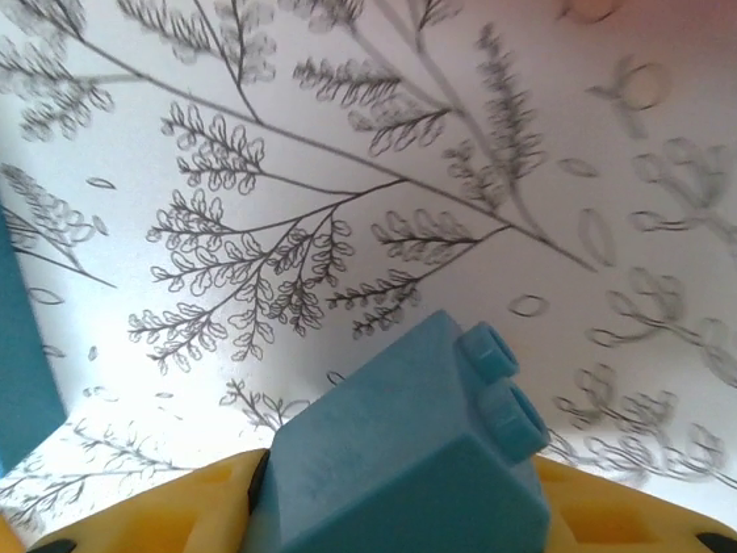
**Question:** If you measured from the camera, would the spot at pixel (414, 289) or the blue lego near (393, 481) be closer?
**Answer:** the blue lego near (393, 481)

